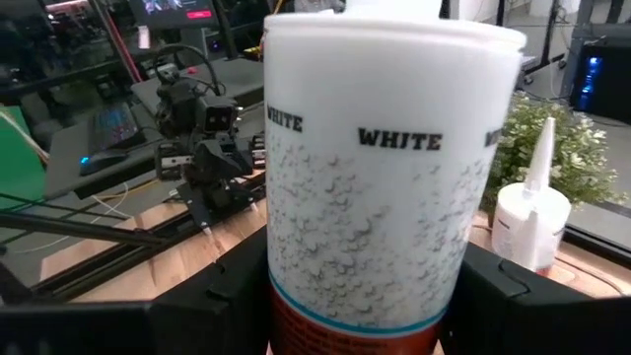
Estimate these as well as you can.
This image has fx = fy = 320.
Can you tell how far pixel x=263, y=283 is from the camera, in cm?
Roughly 7.9 centimetres from the viewpoint.
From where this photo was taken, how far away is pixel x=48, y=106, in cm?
Looks like 294.0 centimetres.
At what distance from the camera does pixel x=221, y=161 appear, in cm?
I'd say 44.1 centimetres.
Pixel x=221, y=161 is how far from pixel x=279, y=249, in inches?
I'd say 15.6 inches.
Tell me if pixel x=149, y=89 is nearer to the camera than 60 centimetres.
no
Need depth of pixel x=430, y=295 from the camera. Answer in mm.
64 millimetres or so.
